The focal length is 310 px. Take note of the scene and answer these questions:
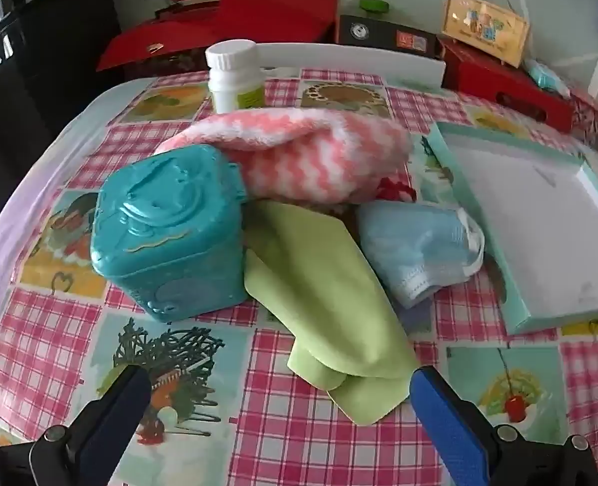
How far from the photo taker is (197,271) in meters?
0.146

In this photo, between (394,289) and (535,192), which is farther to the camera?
(535,192)

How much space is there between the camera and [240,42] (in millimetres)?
263

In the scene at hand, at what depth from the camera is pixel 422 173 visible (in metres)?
0.284

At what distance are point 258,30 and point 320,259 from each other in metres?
0.484

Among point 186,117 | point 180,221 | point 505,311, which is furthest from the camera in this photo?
point 186,117

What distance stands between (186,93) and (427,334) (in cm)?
43.1

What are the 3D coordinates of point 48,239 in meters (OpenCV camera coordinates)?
(-0.246, -0.013, 0.230)

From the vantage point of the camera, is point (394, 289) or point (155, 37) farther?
point (155, 37)

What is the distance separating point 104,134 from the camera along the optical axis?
13.29 inches

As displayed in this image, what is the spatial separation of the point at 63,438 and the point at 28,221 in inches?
12.64

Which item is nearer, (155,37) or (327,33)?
(327,33)

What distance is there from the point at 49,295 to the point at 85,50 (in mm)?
647

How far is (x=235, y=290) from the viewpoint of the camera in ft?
0.585

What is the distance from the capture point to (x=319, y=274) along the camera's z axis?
0.171 m

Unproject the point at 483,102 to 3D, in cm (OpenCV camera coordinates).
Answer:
(31.3, -24.6, 41.2)

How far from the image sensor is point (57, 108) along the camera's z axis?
495 millimetres

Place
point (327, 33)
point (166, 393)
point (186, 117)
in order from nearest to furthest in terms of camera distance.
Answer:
point (166, 393)
point (186, 117)
point (327, 33)

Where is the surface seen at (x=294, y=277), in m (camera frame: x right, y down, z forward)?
(-0.003, 0.020, 0.174)

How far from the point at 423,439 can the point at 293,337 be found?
0.343 ft

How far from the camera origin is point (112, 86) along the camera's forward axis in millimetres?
595

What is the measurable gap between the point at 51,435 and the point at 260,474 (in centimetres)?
11.9

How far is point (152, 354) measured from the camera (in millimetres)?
177
